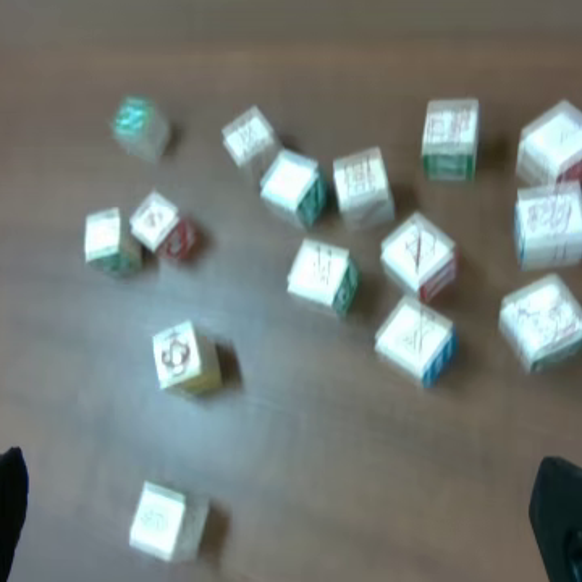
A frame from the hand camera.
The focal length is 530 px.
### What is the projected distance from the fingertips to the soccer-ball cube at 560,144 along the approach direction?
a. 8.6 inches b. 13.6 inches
a. 8.6 inches

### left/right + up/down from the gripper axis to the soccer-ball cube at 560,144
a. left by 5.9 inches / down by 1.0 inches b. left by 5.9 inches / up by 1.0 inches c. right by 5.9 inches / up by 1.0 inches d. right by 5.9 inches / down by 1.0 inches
c. right by 5.9 inches / up by 1.0 inches

